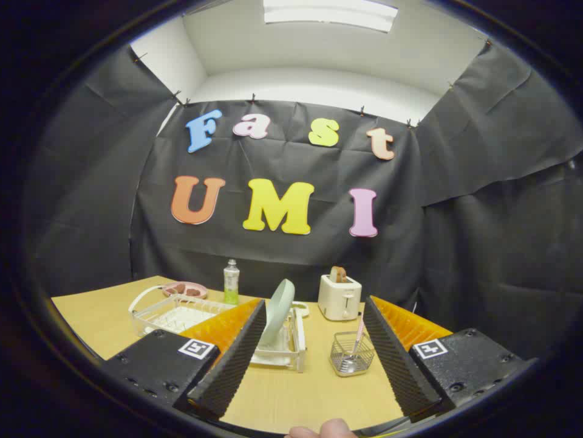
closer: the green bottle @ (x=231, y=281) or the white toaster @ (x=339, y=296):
white toaster
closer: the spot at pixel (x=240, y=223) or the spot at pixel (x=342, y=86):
spot at pixel (x=240, y=223)
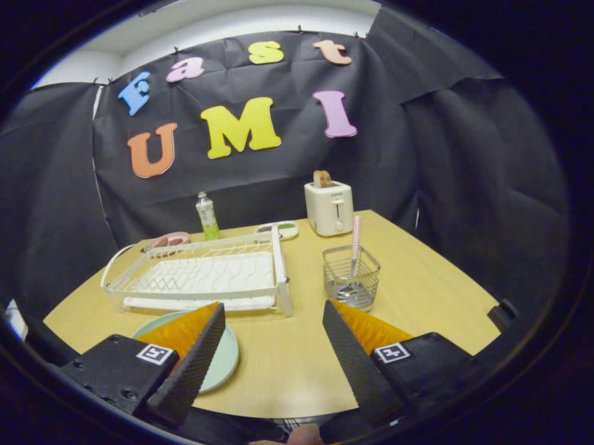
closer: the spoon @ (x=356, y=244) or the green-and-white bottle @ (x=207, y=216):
spoon
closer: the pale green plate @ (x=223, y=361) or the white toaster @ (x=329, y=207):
pale green plate
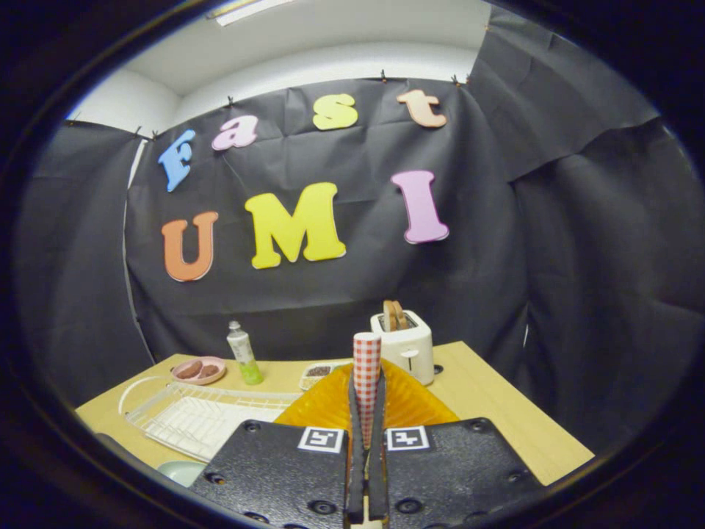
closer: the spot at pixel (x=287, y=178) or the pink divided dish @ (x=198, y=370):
pink divided dish @ (x=198, y=370)
